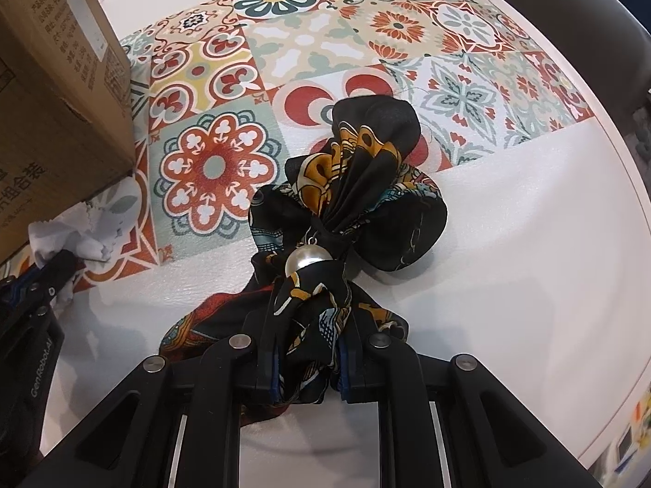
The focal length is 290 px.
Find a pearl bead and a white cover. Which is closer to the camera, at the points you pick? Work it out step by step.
Pearl bead: pixel (308, 261), depth ≈ 9.3 cm
White cover: pixel (512, 240), depth ≈ 14.2 cm
Depths: 9.3 < 14.2
Closer: pearl bead
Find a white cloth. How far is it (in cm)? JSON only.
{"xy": [86, 231], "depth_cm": 15.5}
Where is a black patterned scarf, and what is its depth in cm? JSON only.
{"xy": [373, 180], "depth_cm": 10.0}
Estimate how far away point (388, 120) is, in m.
0.108
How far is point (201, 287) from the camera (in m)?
0.142
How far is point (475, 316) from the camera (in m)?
0.129
